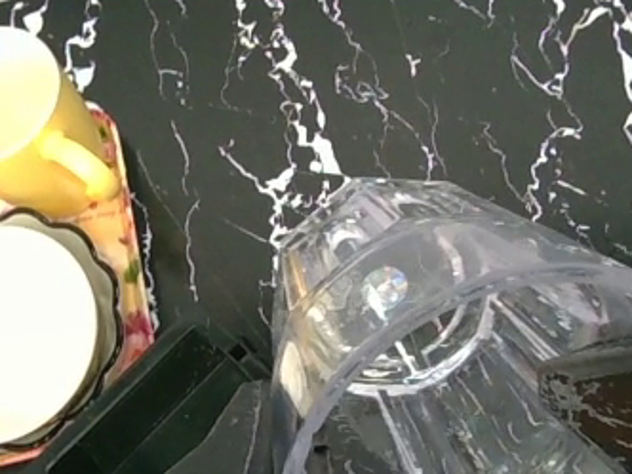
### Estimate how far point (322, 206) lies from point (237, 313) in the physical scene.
It's about 0.085m.

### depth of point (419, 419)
0.178m, roughly.

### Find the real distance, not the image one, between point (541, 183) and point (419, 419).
Best guess: 0.306m.

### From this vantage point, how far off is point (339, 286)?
I'd say 0.144m.

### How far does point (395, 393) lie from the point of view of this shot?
I'd say 0.185m.

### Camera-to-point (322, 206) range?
Looks like 0.464m.

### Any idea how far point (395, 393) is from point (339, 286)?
About 0.053m.

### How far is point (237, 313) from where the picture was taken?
Maybe 0.446m.

